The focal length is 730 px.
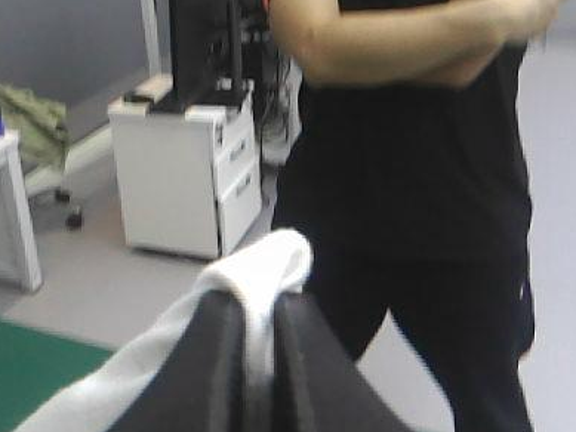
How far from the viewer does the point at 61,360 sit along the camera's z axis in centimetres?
101.7

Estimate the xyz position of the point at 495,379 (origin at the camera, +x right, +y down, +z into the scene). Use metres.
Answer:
(0.334, 0.262, 1.241)

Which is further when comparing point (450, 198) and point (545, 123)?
point (545, 123)

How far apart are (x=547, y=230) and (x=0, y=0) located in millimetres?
2453

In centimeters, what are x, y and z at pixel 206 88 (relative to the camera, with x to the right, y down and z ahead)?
(-30.2, -47.5, 267.1)

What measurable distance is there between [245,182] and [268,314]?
104.48 inches

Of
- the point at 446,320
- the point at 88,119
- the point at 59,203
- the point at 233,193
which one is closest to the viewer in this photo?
the point at 446,320

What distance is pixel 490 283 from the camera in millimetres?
1128

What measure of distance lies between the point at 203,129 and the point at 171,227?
0.45 metres

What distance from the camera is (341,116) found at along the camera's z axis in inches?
41.48

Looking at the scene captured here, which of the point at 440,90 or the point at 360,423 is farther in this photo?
the point at 440,90

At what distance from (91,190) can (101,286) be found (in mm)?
799

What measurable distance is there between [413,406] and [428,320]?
88.3 cm

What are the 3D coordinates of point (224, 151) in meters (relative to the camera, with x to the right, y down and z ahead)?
(-0.223, -0.225, 2.539)

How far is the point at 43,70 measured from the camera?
3.44 m

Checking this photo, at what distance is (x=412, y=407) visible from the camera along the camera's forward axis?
2.00 meters

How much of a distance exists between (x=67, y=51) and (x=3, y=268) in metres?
1.38

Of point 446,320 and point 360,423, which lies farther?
point 446,320

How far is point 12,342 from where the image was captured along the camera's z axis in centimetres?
105.7

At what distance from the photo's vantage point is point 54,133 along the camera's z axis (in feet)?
8.96

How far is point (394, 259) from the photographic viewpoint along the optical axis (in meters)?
1.13

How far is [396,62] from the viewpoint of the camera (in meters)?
0.86

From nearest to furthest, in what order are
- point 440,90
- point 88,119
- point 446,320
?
1. point 440,90
2. point 446,320
3. point 88,119
